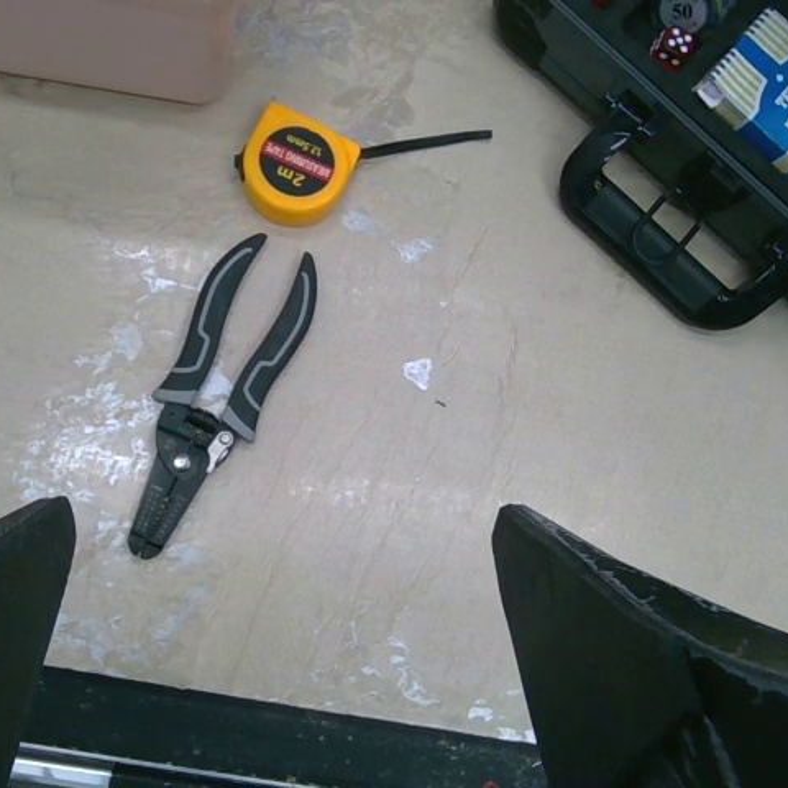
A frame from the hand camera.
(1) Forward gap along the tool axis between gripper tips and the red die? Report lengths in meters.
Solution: ~0.325 metres.
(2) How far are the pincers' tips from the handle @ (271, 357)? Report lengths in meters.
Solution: ~0.222 metres.
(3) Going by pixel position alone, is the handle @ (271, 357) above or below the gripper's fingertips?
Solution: Above.
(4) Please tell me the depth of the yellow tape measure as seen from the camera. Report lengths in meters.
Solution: ~0.375 metres.
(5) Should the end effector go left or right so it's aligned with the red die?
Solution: Right.
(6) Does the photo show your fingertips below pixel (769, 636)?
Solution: No.
